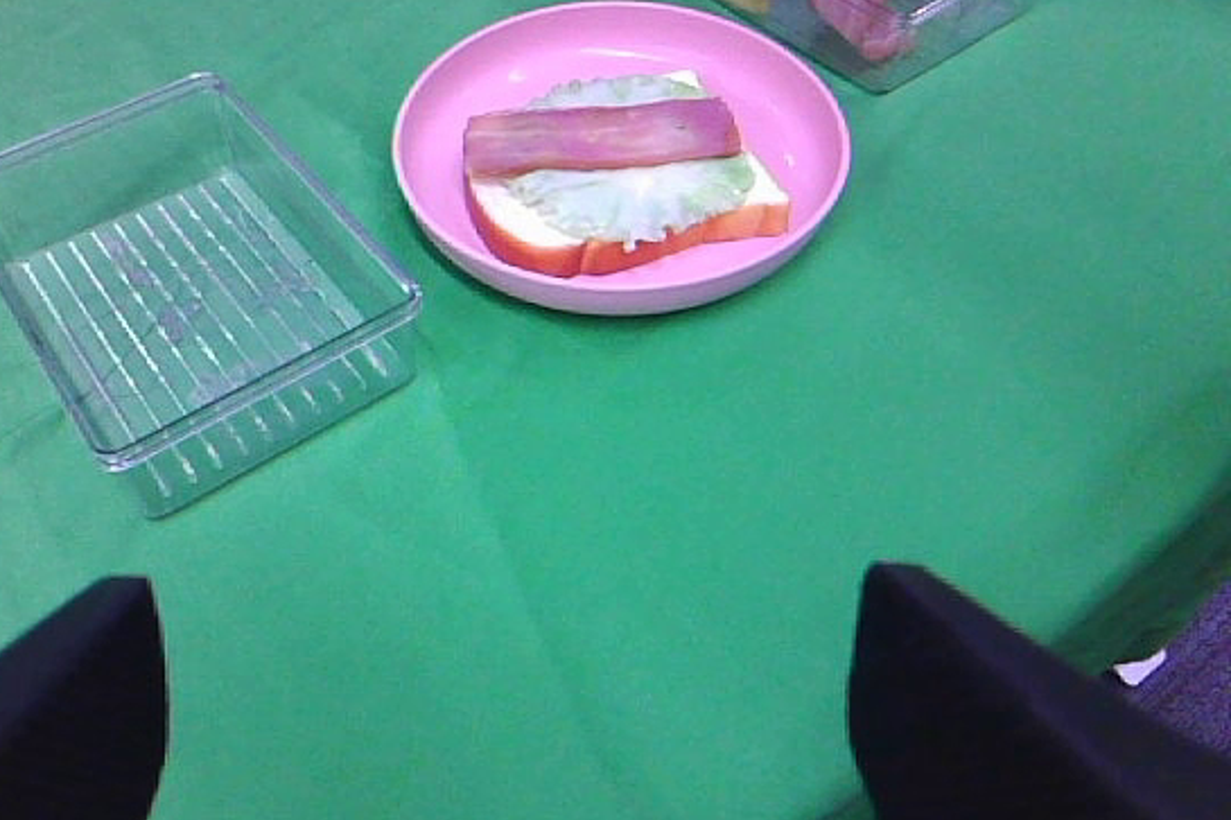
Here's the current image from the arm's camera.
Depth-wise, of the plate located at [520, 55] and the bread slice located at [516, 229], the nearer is the bread slice.
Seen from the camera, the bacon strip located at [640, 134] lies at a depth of 51 cm.
